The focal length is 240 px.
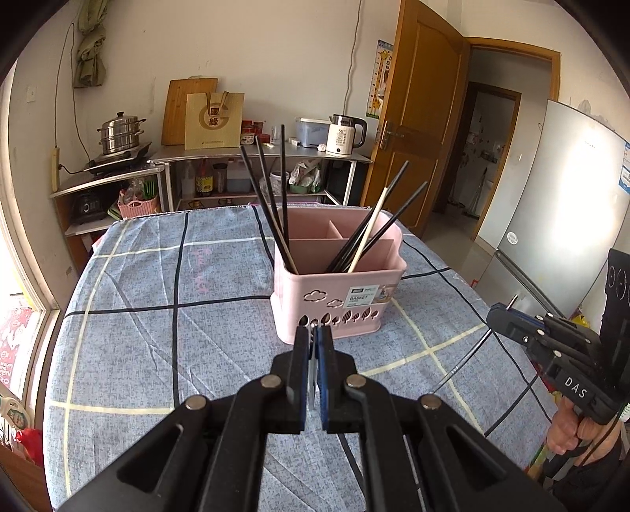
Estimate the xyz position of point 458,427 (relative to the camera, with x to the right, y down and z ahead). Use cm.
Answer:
(4.4, 4.7, 5.1)

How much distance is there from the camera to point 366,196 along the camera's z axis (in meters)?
1.46

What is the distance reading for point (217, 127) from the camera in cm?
104.8

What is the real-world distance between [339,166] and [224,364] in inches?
59.84

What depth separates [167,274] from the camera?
1.138ft

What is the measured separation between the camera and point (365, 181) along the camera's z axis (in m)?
1.42

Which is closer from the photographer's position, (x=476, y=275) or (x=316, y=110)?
(x=316, y=110)

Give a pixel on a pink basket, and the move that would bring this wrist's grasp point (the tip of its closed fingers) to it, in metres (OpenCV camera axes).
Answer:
(338, 291), offset (0.029, -0.012, 0.130)

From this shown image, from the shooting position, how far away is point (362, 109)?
1.48 meters

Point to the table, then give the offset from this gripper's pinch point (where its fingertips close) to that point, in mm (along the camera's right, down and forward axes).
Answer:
[130, 299], offset (-276, 9, 162)

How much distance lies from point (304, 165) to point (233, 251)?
45.07 inches

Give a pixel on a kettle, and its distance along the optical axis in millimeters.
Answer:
[347,136], 1143 millimeters

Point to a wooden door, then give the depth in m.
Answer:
(417, 130), 1.282 m

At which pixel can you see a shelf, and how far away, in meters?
[302,155], 1.147 meters

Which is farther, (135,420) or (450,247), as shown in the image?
(450,247)

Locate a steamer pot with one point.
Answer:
(117, 131)

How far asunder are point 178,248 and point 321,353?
0.41m

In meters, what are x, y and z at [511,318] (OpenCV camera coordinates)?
(0.151, 0.036, 0.134)

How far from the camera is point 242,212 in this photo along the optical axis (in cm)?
53.5

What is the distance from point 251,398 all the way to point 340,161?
1.66 m

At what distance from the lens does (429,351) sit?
12.11 inches

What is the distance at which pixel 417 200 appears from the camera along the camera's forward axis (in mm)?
1712

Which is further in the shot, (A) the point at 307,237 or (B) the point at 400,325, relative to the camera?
(B) the point at 400,325
